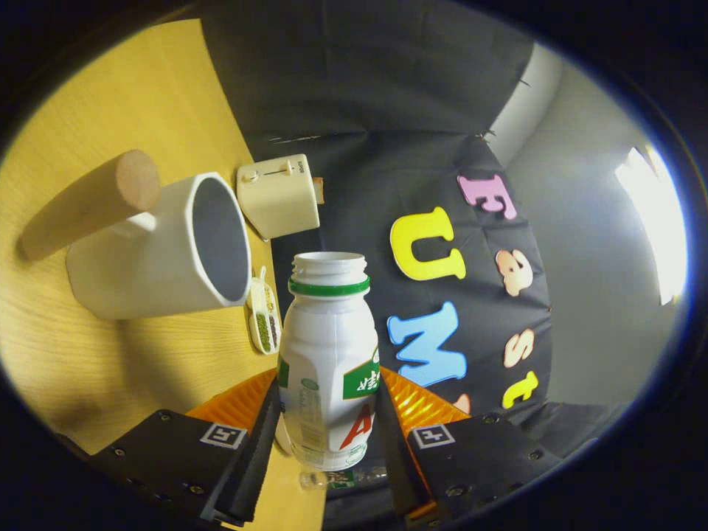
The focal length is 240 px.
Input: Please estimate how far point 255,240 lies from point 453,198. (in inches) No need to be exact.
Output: About 38 in.
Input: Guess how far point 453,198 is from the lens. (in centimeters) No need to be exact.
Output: About 110 cm.
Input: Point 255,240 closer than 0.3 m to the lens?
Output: Nope.
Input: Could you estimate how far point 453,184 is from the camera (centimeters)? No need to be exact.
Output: About 112 cm.
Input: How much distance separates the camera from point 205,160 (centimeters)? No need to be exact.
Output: About 39 cm.
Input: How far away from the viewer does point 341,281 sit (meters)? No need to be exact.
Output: About 0.10 m.
